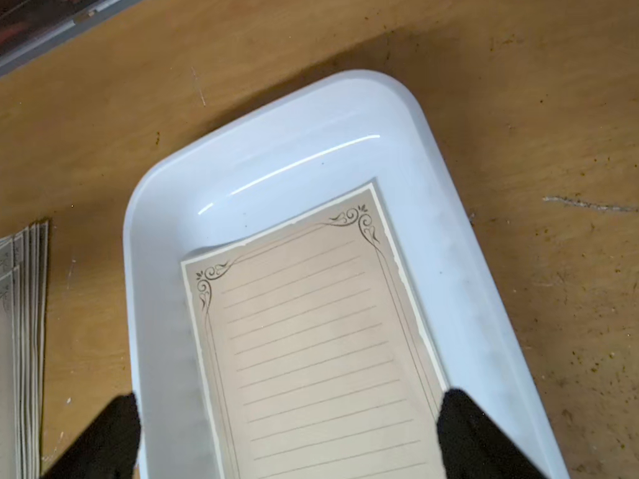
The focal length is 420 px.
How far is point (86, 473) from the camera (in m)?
0.071
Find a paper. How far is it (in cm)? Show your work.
Pixel: (317, 358)
Endpoints: (208, 405), (437, 363)
Size in pixels = √((437 - 208)² + (405 - 363)²) = 233 px
Real size ≈ 18.4 cm
Depth = focal length × real size / size in pixels = 420 × 18.4 / 233 = 33.2 cm
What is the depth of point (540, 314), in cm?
26.6
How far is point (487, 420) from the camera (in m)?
0.082
